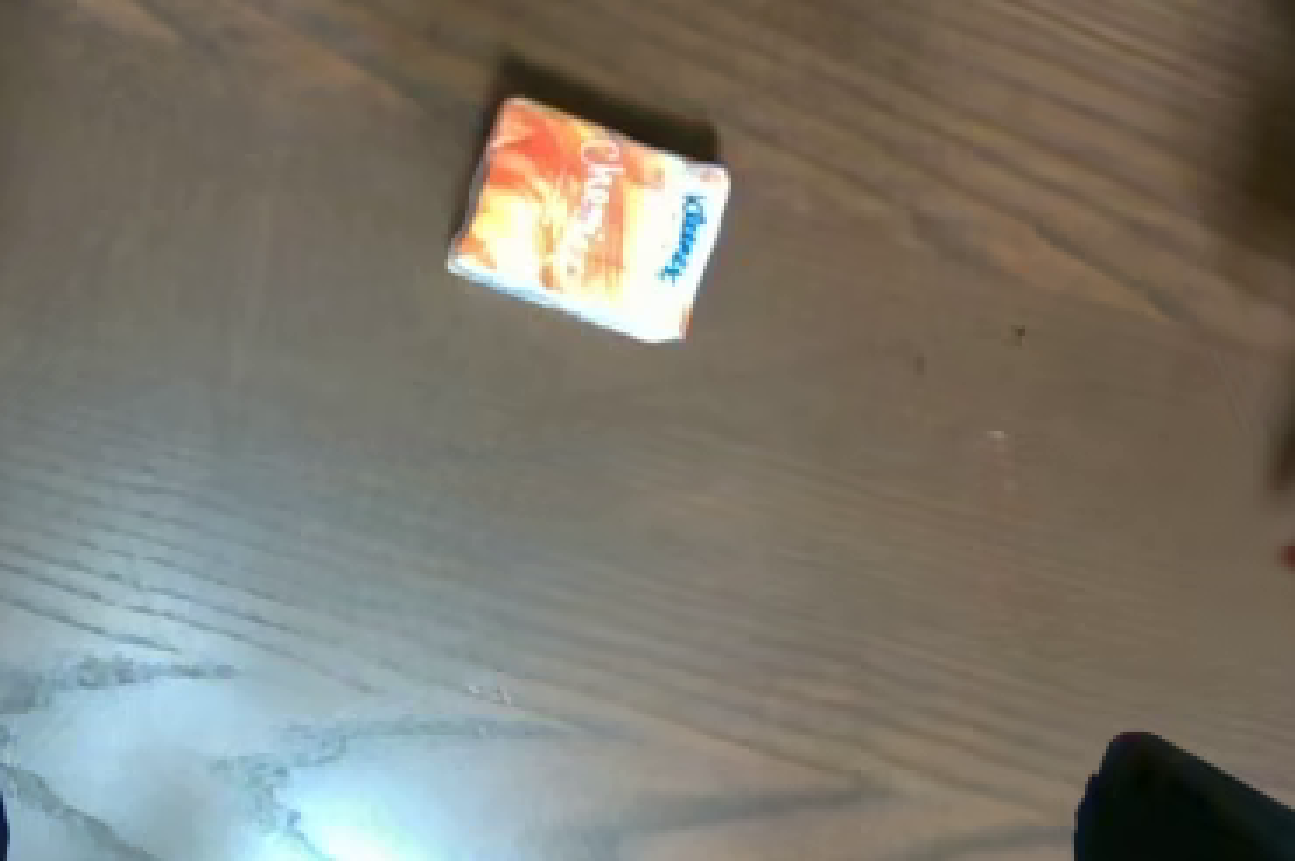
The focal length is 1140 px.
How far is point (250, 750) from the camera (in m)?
0.36
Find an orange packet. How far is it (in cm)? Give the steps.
Position in the image: (589, 229)
Edge pixels: (477, 183), (705, 262)
Apparent span = √((705 - 477)² + (262 - 183)²) = 241 px
Actual span ≈ 7.2 cm
Depth = focal length × actual span / apparent span = 1140 × 7.2 / 241 = 34.1 cm
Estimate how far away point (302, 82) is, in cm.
34.9
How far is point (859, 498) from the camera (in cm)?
38.2
